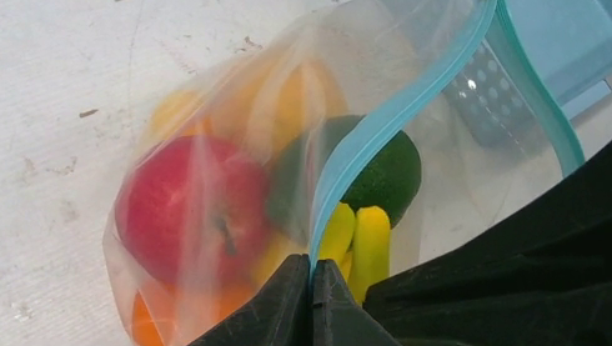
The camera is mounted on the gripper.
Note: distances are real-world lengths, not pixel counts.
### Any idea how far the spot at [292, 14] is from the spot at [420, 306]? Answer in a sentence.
The Euclidean distance from the spot at [292, 14] to the spot at [420, 306] measures 32.6cm.

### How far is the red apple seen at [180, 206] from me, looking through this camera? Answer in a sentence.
From the viewpoint of this photo, the red apple seen at [180, 206] is 24.9cm away.

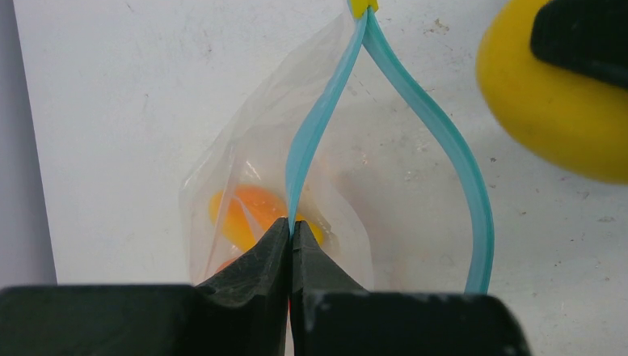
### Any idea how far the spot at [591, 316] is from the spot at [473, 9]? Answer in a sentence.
The Euclidean distance from the spot at [591, 316] to the spot at [473, 9] measures 27.0cm.

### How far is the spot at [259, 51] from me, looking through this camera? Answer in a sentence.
From the viewpoint of this photo, the spot at [259, 51] is 37.1cm away.

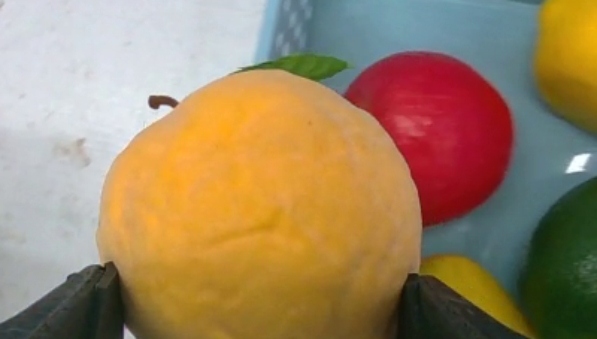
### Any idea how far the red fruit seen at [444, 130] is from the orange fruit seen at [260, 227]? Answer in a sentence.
The Euclidean distance from the red fruit seen at [444, 130] to the orange fruit seen at [260, 227] measures 15.9cm.

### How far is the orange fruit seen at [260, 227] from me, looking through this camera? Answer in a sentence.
From the viewpoint of this photo, the orange fruit seen at [260, 227] is 12.4cm away.

